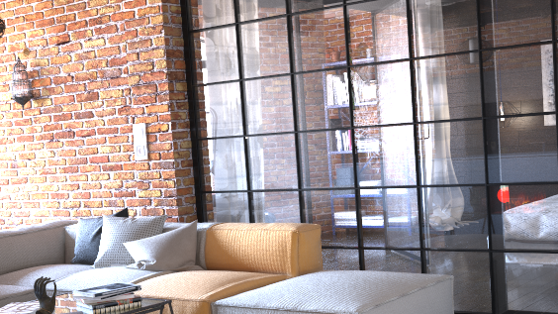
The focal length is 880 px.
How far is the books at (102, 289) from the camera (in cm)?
418.7
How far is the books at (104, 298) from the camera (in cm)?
420.8
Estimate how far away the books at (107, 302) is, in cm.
418.9
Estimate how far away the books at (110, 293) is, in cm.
418.8
